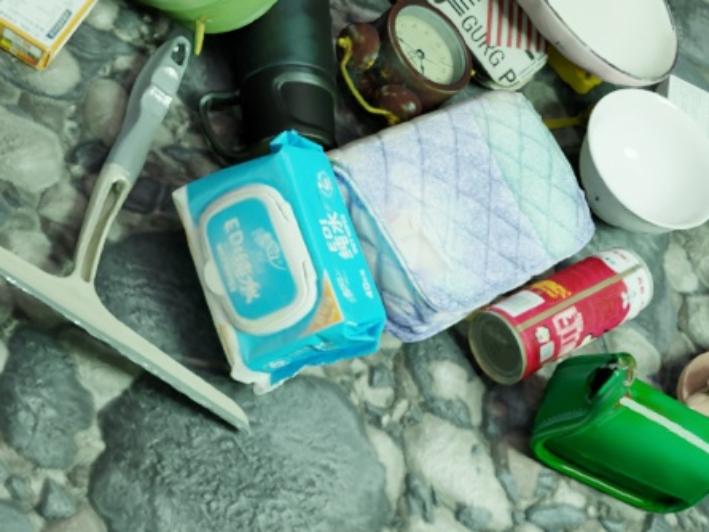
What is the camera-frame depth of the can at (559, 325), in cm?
100.0
